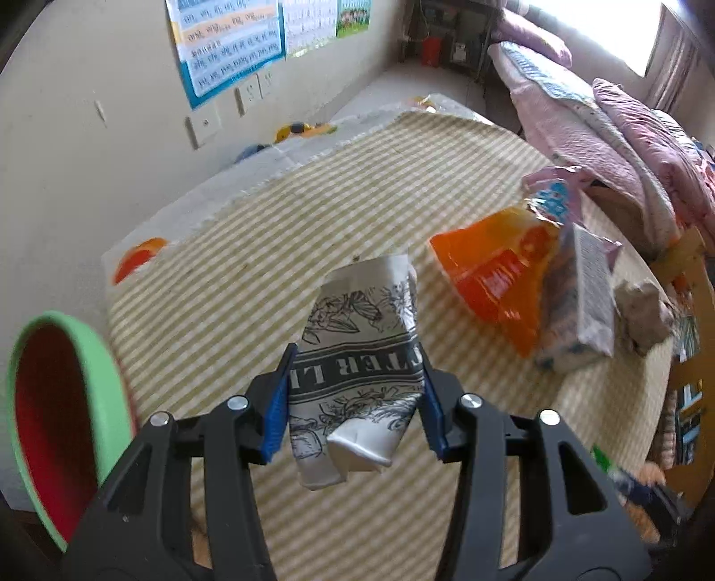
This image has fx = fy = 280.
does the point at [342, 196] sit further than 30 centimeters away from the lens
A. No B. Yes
A

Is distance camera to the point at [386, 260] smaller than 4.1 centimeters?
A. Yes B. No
B

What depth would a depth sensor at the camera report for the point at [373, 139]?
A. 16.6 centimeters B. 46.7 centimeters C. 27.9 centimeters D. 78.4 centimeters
C

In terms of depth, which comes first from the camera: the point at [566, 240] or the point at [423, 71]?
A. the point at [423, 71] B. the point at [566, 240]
B

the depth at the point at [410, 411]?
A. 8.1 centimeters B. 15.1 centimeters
A

